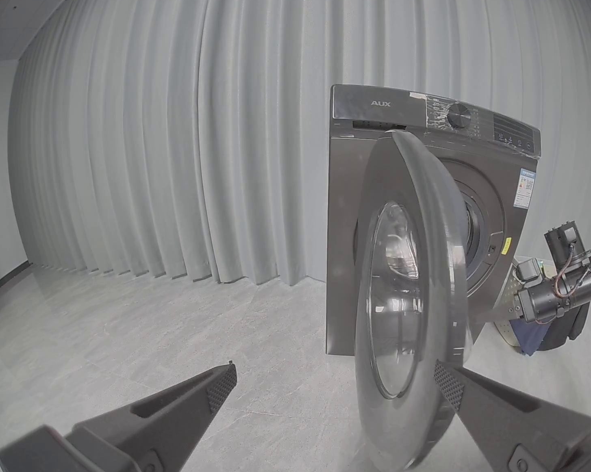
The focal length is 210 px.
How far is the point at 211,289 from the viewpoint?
3.891 feet

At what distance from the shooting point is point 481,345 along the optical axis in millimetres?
603

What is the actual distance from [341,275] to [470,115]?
1.736 ft

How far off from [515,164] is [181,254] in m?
1.593

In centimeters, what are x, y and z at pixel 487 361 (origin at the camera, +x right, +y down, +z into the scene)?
(73.5, 48.3, 52.2)

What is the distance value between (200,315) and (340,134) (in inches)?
38.81

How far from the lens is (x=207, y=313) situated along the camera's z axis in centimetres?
97.8

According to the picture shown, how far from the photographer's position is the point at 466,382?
55mm

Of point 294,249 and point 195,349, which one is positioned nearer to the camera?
point 195,349

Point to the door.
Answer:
(405,306)

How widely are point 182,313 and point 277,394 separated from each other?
2.213 feet

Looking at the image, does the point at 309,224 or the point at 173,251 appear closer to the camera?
the point at 309,224

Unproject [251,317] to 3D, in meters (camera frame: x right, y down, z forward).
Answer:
(-0.212, 0.376, 0.947)

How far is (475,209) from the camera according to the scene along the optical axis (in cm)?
43.0

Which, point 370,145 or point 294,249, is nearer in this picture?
point 370,145

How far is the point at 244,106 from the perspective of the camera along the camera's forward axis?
91.9 centimetres

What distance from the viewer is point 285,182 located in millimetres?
997

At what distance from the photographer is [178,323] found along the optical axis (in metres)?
0.916
